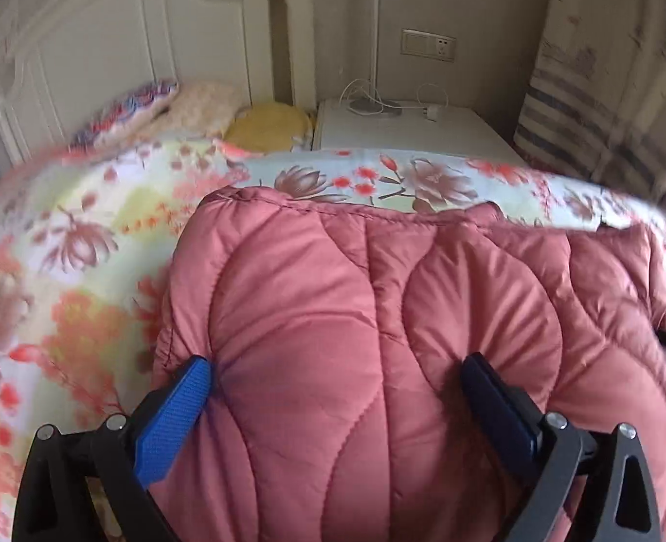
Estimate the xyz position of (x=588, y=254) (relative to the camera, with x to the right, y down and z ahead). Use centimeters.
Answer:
(13.3, -0.9, 11.4)

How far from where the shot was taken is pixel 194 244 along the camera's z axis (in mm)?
116

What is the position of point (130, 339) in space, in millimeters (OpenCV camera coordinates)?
(-124, 41, 149)

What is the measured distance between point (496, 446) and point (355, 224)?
4.12 inches

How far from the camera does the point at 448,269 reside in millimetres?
123

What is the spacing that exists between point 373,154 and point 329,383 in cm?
24.7

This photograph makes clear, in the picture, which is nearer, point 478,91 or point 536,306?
point 536,306

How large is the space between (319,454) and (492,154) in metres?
0.732

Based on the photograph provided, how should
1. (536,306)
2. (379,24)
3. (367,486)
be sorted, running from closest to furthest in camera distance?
1. (367,486)
2. (536,306)
3. (379,24)

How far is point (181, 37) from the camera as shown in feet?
1.954

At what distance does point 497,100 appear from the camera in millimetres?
779

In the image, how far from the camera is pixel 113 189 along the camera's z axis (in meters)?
0.202

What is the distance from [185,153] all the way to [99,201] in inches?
3.92

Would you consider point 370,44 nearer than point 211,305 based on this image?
No

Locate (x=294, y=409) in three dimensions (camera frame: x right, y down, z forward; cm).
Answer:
(-1.2, 4.3, 8.6)

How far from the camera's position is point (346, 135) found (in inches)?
25.00

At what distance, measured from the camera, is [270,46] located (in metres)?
0.664

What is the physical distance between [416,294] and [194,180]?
226 mm

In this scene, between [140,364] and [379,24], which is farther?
[379,24]

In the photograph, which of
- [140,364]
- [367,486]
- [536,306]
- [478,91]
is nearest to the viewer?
[367,486]

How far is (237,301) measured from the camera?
0.107m

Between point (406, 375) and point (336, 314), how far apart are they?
0.032 meters

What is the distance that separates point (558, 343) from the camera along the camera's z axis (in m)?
0.094
